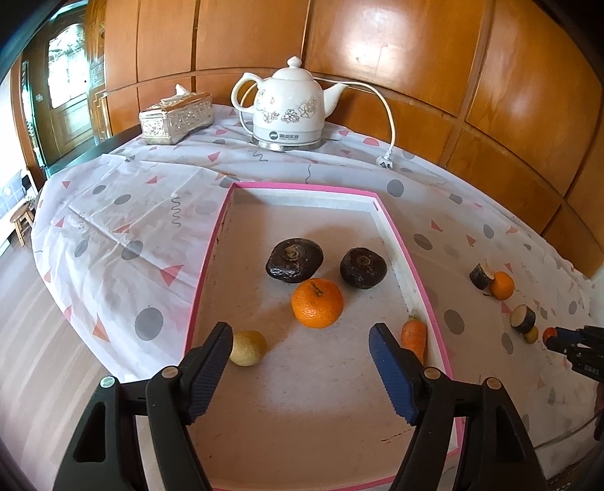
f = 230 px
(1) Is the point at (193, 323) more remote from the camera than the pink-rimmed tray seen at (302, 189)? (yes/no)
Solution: no
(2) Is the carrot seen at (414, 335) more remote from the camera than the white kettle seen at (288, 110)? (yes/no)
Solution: no
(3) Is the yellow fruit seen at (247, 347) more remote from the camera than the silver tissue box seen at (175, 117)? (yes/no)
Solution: no
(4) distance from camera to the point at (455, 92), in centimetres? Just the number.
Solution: 30.7
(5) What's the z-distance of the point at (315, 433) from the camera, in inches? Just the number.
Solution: 5.0
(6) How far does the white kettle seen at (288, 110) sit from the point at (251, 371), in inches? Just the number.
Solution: 16.0
